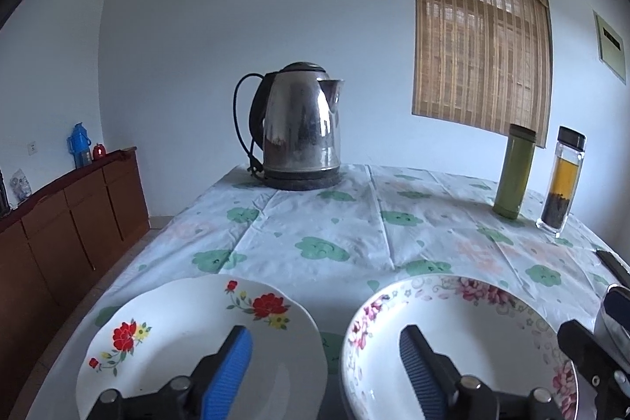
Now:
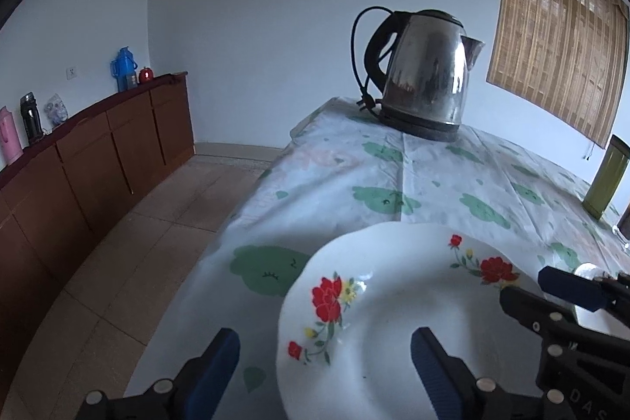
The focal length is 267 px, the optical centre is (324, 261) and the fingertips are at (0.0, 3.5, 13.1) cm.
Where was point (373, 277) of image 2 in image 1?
[162, 321]
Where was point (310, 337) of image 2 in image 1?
[105, 357]
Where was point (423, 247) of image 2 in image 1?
[204, 294]
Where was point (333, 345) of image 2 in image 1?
[122, 365]
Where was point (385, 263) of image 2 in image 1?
[172, 310]
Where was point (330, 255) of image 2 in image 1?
[131, 307]
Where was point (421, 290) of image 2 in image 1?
[201, 327]
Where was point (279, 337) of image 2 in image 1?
[86, 355]
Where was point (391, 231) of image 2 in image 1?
[178, 285]
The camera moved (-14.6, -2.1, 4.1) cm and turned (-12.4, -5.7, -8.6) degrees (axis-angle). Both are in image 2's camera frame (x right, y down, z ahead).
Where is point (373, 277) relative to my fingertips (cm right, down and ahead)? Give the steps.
Same point in image 1: (162, 321)
Lens distortion: too large to triangulate
Depth by eye ≈ 16.2 cm
Right of the camera = (x - centre x) × depth / focal length = (373 - 324) × 16.2 / 267 = 3.0 cm
Down from the camera = (y - centre y) × depth / focal length = (277 - 261) × 16.2 / 267 = 1.0 cm
Offset = (right, down, depth) - fingertips = (3.0, 1.0, 16.2) - (0.0, 3.5, 13.1) = (3.0, -2.5, 3.1) cm
Between the fingers? no
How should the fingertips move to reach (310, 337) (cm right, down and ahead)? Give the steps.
Same point in image 1: (105, 357)
Lens distortion: too large to triangulate
Depth by eye ≈ 12.2 cm
Right of the camera = (x - centre x) × depth / focal length = (310 - 324) × 12.2 / 267 = -0.6 cm
Down from the camera = (y - centre y) × depth / focal length = (337 - 261) × 12.2 / 267 = 3.5 cm
Offset = (right, down, depth) - fingertips = (-0.6, 3.5, 12.2) - (0.0, 3.5, 13.1) = (-0.6, 0.0, -0.9) cm
Between the fingers? yes
